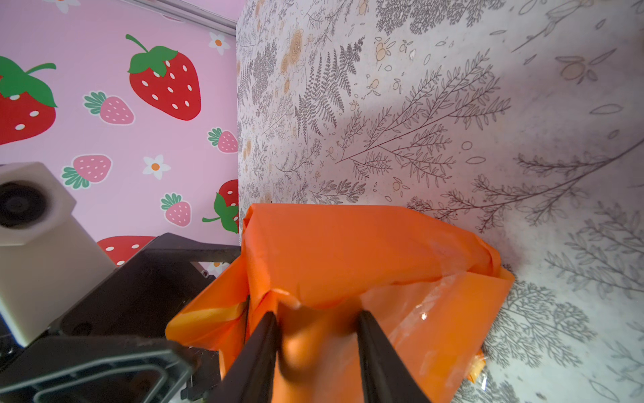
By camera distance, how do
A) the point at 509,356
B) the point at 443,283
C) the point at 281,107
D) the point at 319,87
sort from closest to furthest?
1. the point at 443,283
2. the point at 509,356
3. the point at 319,87
4. the point at 281,107

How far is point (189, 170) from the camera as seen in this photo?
2.197 feet

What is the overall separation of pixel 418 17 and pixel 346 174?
14.5 cm

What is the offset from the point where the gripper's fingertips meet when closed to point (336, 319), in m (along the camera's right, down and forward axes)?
(0.006, -0.008, -0.011)

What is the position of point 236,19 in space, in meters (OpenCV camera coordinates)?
(-0.247, -0.501, 0.679)

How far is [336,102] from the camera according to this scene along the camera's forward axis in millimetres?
275

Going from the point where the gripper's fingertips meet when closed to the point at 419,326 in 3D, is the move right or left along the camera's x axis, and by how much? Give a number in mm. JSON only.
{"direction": "right", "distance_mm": 49}

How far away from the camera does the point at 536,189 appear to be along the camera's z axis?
0.414 feet

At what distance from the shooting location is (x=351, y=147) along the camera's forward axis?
10.03 inches

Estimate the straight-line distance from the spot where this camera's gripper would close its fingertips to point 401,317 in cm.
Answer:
3.9

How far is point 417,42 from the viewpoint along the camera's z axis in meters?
0.185

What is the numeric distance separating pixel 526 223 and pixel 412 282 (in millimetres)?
87

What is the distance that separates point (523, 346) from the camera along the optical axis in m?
0.132

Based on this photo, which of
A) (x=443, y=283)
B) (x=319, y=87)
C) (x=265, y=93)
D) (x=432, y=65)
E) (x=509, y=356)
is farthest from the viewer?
(x=265, y=93)

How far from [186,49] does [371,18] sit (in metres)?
0.660

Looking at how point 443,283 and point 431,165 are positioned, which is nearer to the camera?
point 443,283

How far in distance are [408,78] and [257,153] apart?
396 mm

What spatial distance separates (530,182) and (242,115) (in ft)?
2.097

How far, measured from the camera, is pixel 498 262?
135 mm

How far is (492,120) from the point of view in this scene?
14.3 centimetres

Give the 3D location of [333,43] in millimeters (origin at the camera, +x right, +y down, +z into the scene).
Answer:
(20, -177, 278)

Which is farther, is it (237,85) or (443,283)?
(237,85)

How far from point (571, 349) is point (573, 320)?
0.015 meters

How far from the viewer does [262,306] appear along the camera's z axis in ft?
0.301

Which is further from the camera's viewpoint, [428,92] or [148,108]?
[148,108]

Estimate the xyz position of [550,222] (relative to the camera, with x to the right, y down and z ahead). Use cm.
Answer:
(12.6, 1.3, 12.2)

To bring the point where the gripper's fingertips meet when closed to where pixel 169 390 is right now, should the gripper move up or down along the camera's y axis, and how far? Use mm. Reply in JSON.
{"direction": "down", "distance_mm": 25}
